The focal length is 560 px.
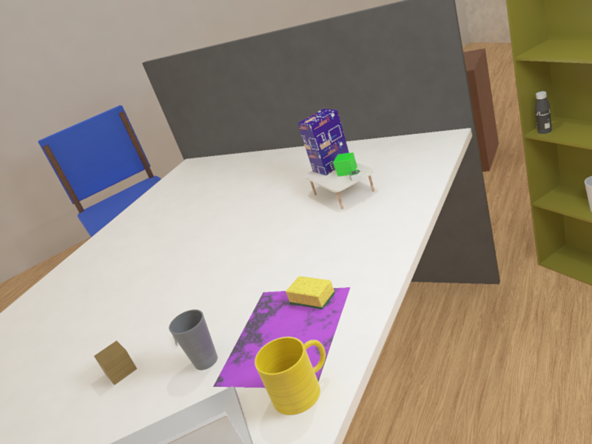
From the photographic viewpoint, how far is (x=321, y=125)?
1.588m

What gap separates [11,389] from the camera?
1313mm

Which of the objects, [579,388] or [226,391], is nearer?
[226,391]

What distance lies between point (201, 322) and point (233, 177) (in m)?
0.991

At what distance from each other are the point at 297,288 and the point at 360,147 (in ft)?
2.701

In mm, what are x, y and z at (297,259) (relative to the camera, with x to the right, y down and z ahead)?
(3, 95, 1427)

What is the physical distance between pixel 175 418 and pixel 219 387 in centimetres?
10.1

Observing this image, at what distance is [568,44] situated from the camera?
1.691m

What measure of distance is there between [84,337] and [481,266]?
1387 mm

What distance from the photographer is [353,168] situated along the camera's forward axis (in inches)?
62.75

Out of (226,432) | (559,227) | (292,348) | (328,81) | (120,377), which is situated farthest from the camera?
(559,227)

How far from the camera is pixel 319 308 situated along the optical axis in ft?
3.998

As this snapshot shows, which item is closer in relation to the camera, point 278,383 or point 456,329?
point 278,383

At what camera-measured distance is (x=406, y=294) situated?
7.194ft

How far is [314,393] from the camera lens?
0.988 meters

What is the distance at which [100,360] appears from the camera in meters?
1.205

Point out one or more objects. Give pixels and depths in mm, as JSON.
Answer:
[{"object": "sponge", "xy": [310, 292], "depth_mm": 1217}, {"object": "mug", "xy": [293, 382], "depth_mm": 951}, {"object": "block", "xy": [345, 163], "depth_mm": 1580}]

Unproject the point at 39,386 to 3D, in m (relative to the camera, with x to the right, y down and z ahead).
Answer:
(-0.590, 0.379, 1.289)
